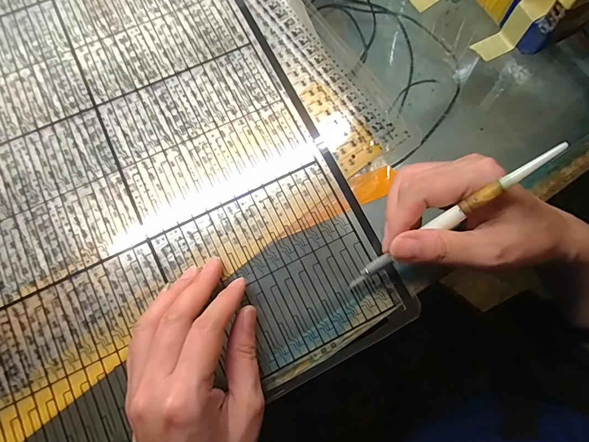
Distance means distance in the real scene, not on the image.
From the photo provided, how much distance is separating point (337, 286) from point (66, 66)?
0.286 meters

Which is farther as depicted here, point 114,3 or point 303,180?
point 114,3

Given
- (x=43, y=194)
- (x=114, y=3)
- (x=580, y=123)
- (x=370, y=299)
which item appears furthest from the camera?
(x=580, y=123)

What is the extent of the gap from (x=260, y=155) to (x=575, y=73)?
48.7 centimetres

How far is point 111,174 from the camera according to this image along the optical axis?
0.950 ft

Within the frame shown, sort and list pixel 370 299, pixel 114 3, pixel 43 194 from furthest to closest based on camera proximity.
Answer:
pixel 114 3 > pixel 43 194 > pixel 370 299

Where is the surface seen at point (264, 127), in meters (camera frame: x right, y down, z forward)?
(-0.023, -0.073, 0.291)

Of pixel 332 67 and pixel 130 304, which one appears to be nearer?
pixel 130 304

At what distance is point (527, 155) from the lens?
46.4 centimetres

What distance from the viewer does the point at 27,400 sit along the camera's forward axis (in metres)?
0.253

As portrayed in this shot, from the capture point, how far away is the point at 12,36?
1.097 feet

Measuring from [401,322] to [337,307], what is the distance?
0.046 metres

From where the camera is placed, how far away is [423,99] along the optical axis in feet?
1.605

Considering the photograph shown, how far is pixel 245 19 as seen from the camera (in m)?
0.323

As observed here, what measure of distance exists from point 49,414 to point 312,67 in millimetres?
310

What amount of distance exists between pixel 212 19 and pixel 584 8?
11.72 inches

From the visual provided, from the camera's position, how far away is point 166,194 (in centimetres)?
28.1

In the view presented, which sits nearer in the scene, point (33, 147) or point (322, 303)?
point (322, 303)

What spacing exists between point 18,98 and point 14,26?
74mm

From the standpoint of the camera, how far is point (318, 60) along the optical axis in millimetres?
305

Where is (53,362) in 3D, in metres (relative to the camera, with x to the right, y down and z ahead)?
(-0.157, 0.093, 0.258)

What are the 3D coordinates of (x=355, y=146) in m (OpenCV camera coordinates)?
(0.048, -0.058, 0.281)

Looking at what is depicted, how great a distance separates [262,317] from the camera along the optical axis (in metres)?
0.256
